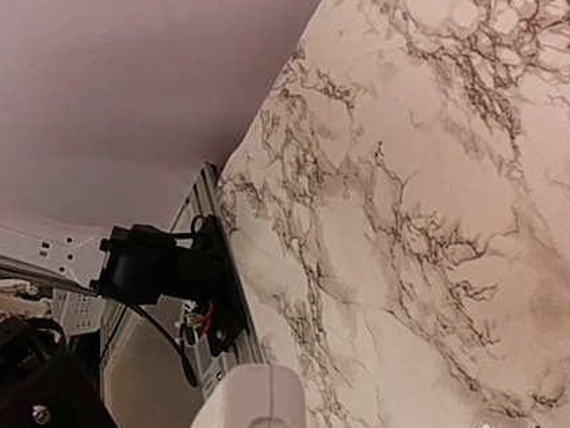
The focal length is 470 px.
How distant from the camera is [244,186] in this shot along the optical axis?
58.3 centimetres

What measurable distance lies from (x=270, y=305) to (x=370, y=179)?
0.542ft

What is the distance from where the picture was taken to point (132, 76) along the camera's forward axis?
59.6 centimetres

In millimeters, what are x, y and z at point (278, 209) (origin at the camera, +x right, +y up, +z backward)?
(-7, 5, -499)

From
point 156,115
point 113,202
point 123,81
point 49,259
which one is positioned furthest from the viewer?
point 113,202

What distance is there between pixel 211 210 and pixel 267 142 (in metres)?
0.14

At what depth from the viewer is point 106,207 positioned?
0.72 m

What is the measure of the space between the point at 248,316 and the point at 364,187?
19.6cm

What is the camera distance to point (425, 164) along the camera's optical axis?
338mm

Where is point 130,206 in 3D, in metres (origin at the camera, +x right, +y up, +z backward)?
(-0.249, 0.013, -0.726)

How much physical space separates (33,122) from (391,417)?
59.2 cm

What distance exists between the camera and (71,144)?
0.63 m

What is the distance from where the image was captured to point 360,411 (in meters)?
0.32

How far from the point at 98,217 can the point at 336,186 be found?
462mm

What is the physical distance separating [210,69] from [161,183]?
0.20 meters

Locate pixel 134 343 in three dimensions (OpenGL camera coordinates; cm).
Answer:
(-26.9, -23.6, -79.4)

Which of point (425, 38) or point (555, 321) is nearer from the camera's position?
point (555, 321)

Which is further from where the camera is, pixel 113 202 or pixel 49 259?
pixel 113 202

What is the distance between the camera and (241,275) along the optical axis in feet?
1.74

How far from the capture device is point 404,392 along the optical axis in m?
0.29

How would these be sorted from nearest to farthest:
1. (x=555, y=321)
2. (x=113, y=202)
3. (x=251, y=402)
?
1. (x=251, y=402)
2. (x=555, y=321)
3. (x=113, y=202)

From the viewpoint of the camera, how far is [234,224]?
579 millimetres

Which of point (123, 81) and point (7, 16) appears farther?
point (123, 81)
